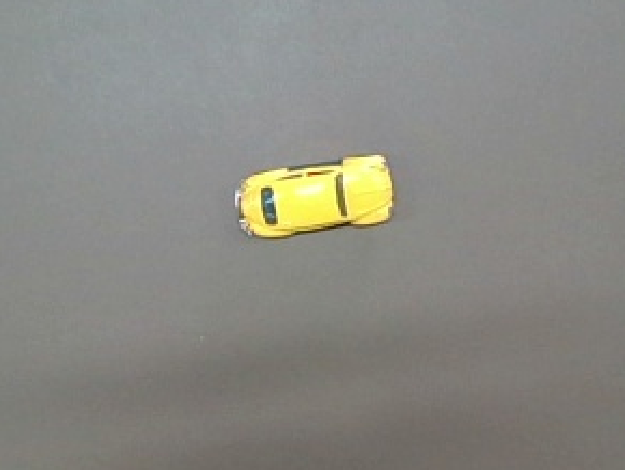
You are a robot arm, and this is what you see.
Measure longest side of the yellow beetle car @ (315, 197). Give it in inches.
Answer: ~4.4 inches
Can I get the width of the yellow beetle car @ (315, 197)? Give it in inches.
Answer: ~1.7 inches
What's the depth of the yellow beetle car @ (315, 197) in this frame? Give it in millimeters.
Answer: ~568 millimeters
